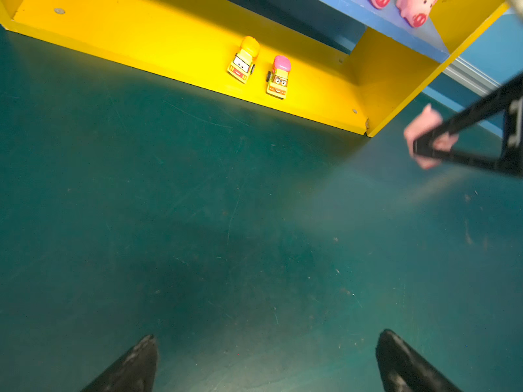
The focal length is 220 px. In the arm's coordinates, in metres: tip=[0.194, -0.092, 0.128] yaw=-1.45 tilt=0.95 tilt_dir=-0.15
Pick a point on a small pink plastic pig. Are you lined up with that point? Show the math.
Small pink plastic pig: pixel (415, 17)
Going straight down, the gripper lands at: (215, 334)
Gap right in the image ≈ 0.168 m
Gap up in the image ≈ 0.297 m
Image right, in the arm's axes = (cos(yaw), sin(yaw)) = (cos(-1.45), sin(-1.45)) = (0.121, -0.993)
Image up, in the arm's axes = (-sin(yaw), cos(yaw)) = (0.993, 0.121)
Move = gap right × image right + gap up × image up = 0.168 × (0.121, -0.993) + 0.297 × (0.993, 0.121) = (0.315, -0.131) m
Target = tip + move = (0.194, -0.092) + (0.315, -0.131) = (0.509, -0.223) m
Distance to move = √(0.315² + (-0.131)²) = 0.341 m
Lined up (within 0.02 m)? 0.341 ≥ 0.02, so no
